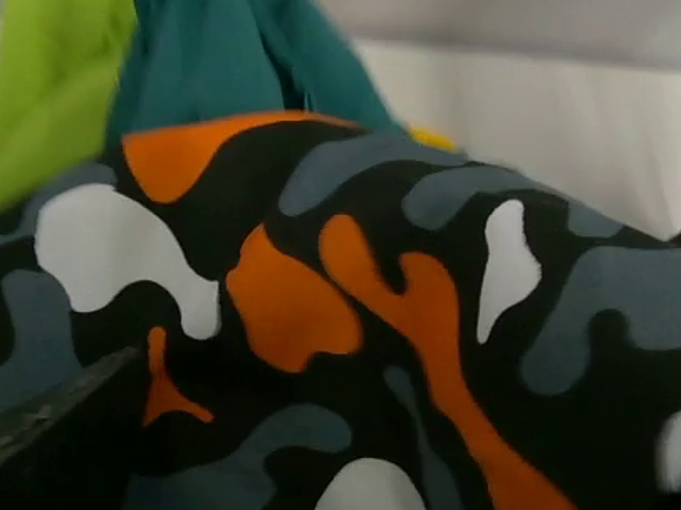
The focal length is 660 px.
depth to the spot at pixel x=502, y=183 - 13 centimetres
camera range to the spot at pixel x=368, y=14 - 45 centimetres
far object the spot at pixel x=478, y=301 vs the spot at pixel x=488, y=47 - the spot at pixel x=488, y=47
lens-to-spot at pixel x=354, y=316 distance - 13 centimetres
